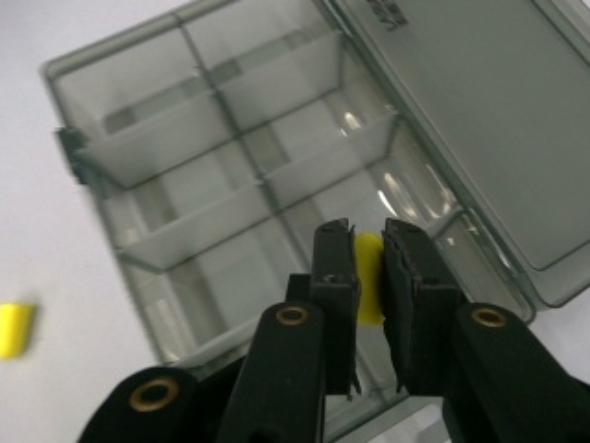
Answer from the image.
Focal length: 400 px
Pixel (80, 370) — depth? 7.4 inches
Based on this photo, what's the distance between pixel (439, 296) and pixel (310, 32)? 7.9 inches
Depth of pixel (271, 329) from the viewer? 2.5 inches
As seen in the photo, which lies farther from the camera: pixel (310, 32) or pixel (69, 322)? pixel (310, 32)
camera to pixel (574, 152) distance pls 7.5 inches
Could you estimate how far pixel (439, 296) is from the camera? 2.6 inches
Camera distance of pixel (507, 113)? 7.9 inches
